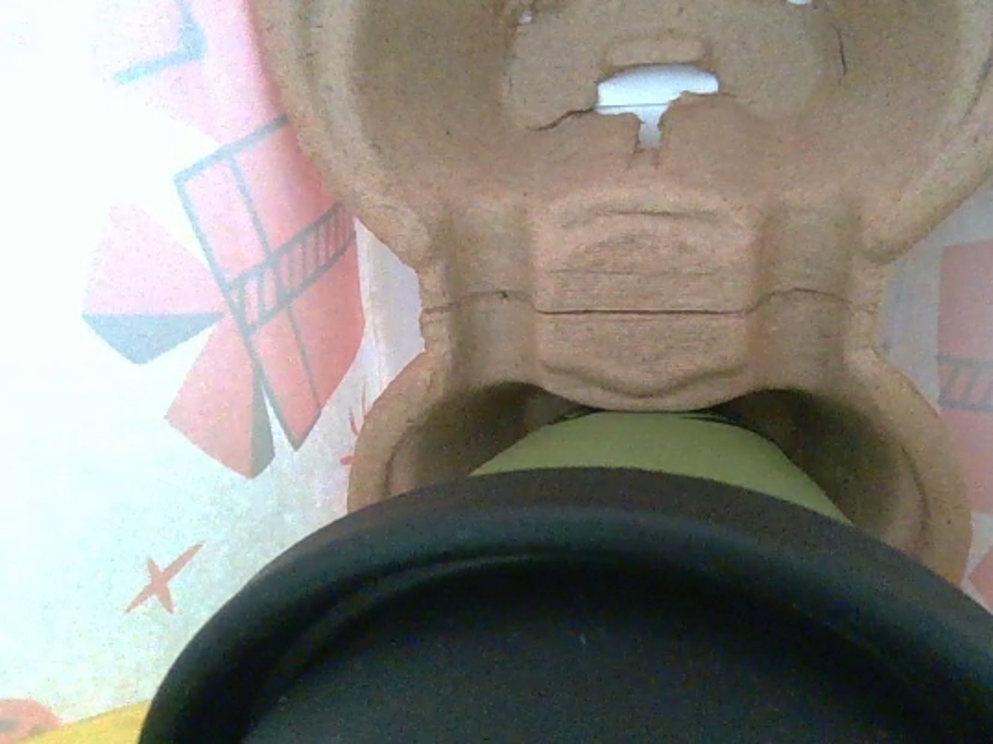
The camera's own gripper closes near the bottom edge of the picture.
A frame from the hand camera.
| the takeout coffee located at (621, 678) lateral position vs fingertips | Right: 2 millimetres. |
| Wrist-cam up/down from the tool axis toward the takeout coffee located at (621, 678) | Up. |
